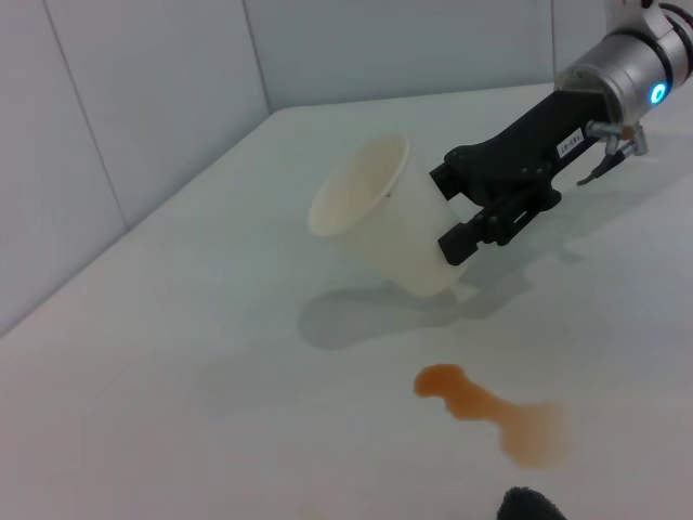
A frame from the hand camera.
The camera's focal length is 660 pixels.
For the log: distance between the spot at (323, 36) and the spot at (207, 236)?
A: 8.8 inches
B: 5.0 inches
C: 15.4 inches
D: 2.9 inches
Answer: C: 15.4 inches
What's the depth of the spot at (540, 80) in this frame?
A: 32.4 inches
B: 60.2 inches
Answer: A: 32.4 inches
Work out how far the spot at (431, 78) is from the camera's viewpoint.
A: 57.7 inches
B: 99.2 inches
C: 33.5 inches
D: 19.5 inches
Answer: C: 33.5 inches
